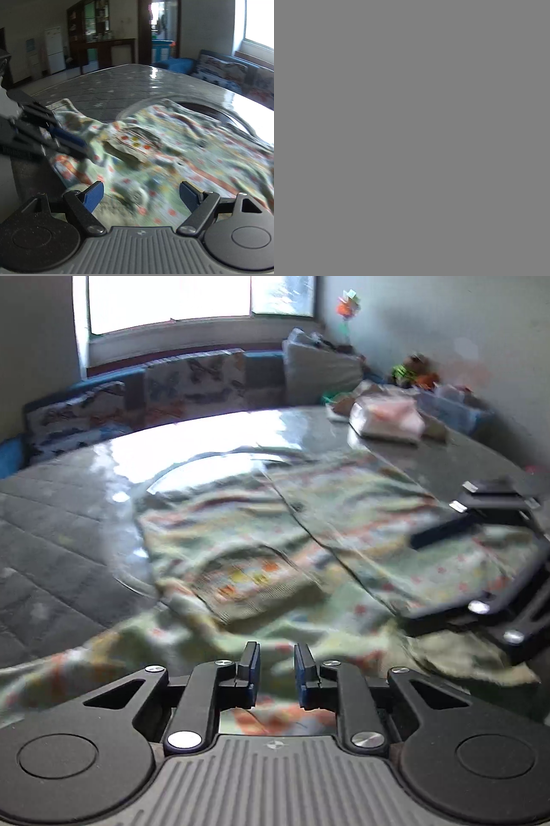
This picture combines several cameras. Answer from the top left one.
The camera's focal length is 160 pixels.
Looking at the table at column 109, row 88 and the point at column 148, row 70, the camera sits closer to the table at column 109, row 88.
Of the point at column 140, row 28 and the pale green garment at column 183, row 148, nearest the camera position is the pale green garment at column 183, row 148.
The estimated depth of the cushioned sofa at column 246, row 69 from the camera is one hundred thirty-one centimetres.
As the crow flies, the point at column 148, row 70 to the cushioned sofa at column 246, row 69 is one hundred thirty-eight centimetres.
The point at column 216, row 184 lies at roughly nineteen centimetres from the camera.
